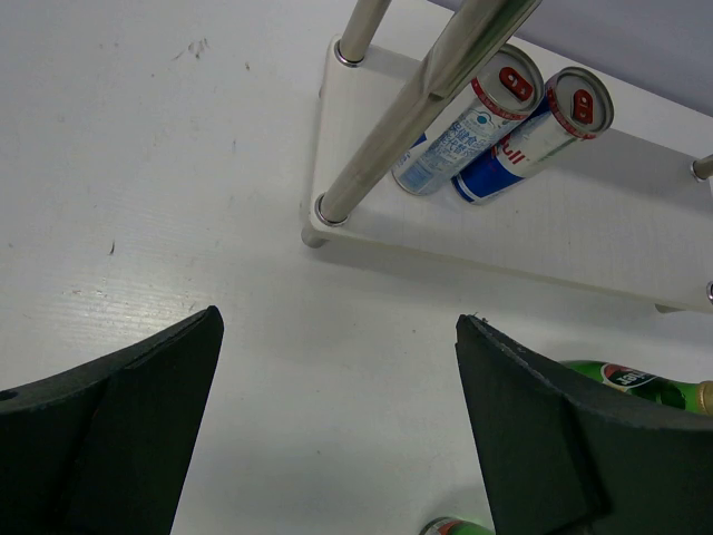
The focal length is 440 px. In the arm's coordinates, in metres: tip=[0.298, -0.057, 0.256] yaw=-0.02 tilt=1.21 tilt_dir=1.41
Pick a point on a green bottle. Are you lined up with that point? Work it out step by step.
Green bottle: at (686, 396)
Going straight down, the gripper lands at: (249, 369)
Gap right in the picture ≈ 0.288 m
Gap up in the picture ≈ -0.018 m
Picture right, in the arm's axes = (cos(yaw), sin(yaw)) = (cos(-0.02), sin(-0.02)) = (1.000, -0.020)
Picture up, in the arm's axes = (-sin(yaw), cos(yaw)) = (0.020, 1.000)
Move = gap right × picture right + gap up × picture up = 0.288 × (1.000, -0.020) + (-0.018) × (0.020, 1.000) = (0.288, -0.024) m
New position = tip + move = (0.298, -0.057) + (0.288, -0.024) = (0.586, -0.081) m
Length of the move = √(0.288² + (-0.024)²) = 0.289 m
Lined up (within 0.02 m)? 0.289 ≥ 0.02, so no
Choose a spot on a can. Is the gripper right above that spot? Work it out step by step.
Can: at (506, 91)
Going straight down, the gripper lands at: (249, 369)
Gap right in the picture ≈ 0.121 m
Gap up in the picture ≈ 0.163 m
Picture right, in the arm's axes = (cos(yaw), sin(yaw)) = (cos(-0.02), sin(-0.02)) = (1.000, -0.020)
Picture up, in the arm's axes = (-sin(yaw), cos(yaw)) = (0.020, 1.000)
Move = gap right × picture right + gap up × picture up = 0.121 × (1.000, -0.020) + 0.163 × (0.020, 1.000) = (0.124, 0.161) m
New position = tip + move = (0.298, -0.057) + (0.124, 0.161) = (0.422, 0.104) m
Length of the move = √(0.124² + 0.161²) = 0.203 m
Lined up (within 0.02 m)? 0.203 ≥ 0.02, so no
